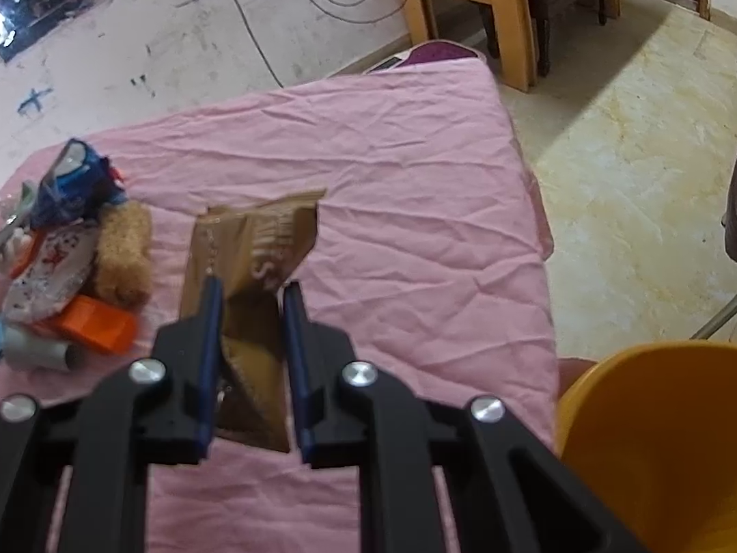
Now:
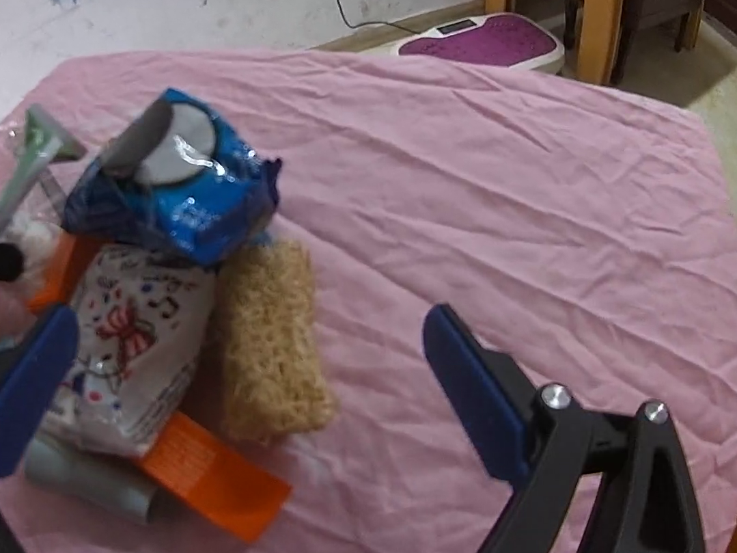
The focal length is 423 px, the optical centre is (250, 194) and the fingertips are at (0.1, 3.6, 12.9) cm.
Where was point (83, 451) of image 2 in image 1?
[33, 326]
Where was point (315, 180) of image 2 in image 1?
[172, 182]
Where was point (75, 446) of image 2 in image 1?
[30, 325]
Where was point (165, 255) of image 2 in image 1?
[75, 221]
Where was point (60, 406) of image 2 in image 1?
[22, 305]
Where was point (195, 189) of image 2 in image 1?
[73, 175]
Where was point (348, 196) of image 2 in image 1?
[188, 185]
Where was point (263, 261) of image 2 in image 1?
[116, 210]
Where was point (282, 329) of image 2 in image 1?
[121, 234]
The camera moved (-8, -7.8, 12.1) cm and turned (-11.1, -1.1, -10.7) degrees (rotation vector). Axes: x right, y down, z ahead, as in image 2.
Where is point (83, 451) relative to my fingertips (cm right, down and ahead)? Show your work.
Match in image 1: (33, 326)
Lens distortion: too large to triangulate
Estimated depth: about 12.1 cm
Right of the camera: about -5.9 cm
Down from the camera: about 9.1 cm
Offset = (right, down, depth) - fingertips = (-5.9, 9.1, 12.1) - (0.1, 3.6, 12.9) = (-6.0, 5.5, -0.8) cm
Between the fingers? no
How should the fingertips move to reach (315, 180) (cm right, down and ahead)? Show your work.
Match in image 1: (172, 182)
Lens distortion: small
With the camera's turn undone = (172, 182) rotated by (11.1, 1.1, 10.7) degrees = (190, 85)
Disparity in x = 190 - 315 = -125 px
Pixels from centre = 190 - 250 = -60 px
Depth = (focal length * move right - pixels from centre * move ahead) / disparity = (423 * (-8) - (-60) * 12.1) / (-125) = (-3384 - (-726)) / (-125) = -2658 / (-125) = 21.3 cm
Right of the camera = (x - centre x) * depth / focal length = (315 - 250) * 21.3 / 423 = 3.3 cm
Down from the camera = (y - centre y) * depth / focal length = (180 - 194) * 21.3 / 423 = -0.7 cm
Offset = (right, down, depth) - fingertips = (3.3, -0.7, 21.3) - (0.1, 3.6, 12.9) = (3.2, -4.3, 8.4) cm
Between the fingers? no
